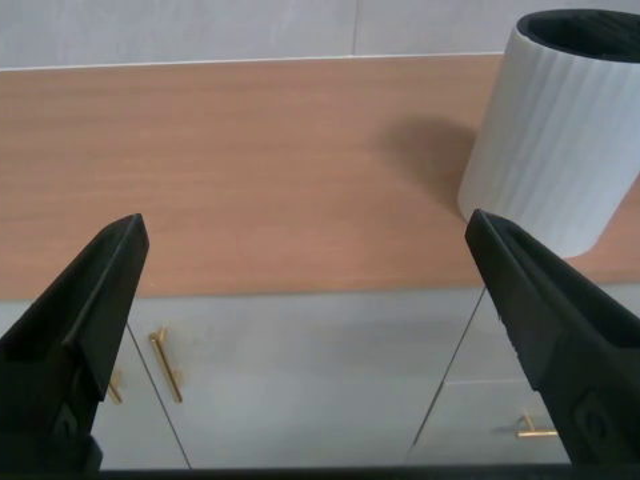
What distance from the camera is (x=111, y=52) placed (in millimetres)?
833

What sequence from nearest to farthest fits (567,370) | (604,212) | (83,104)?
(567,370), (604,212), (83,104)

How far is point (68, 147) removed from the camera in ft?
1.993

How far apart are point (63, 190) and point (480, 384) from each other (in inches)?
25.46

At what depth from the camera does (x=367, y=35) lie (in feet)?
2.912

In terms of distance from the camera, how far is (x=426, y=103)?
763 millimetres

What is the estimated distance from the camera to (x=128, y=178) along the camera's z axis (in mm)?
555

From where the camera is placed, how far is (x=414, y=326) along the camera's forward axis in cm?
52.7

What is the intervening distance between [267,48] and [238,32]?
66mm

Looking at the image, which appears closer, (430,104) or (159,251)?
(159,251)

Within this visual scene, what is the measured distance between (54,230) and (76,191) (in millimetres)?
75

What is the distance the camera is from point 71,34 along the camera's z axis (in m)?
0.797

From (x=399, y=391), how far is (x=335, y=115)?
0.439 metres

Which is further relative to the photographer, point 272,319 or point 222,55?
point 222,55

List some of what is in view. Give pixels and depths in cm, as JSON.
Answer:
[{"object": "holder", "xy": [574, 120], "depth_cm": 38.6}]

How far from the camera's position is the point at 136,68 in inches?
33.07

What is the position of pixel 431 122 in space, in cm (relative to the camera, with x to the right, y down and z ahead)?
(17.3, -18.5, 70.6)

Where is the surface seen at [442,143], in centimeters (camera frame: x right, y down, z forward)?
(17.6, -14.0, 65.4)
